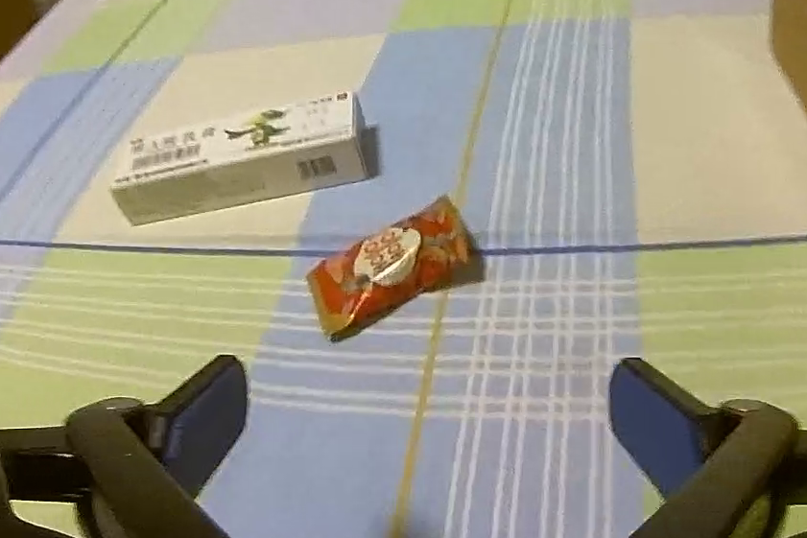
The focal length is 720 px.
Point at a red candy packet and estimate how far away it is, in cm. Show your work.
Pixel: (367, 279)
Edges: (316, 308), (465, 229)
Apparent size = √((465 - 316)² + (308 - 229)²) = 169 px
Actual size ≈ 6.6 cm
Depth = focal length × actual size / apparent size = 720 × 6.6 / 169 = 28.1 cm
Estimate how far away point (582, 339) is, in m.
0.25
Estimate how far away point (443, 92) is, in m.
0.38
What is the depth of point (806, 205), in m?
0.27
